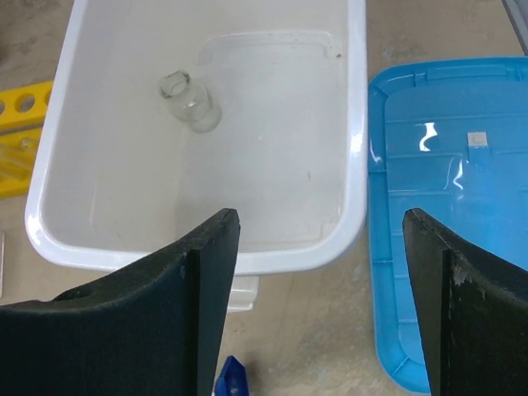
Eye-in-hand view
Query: How far away from the fingertips is the bottle? No need to be exact.
Result: 13 inches.
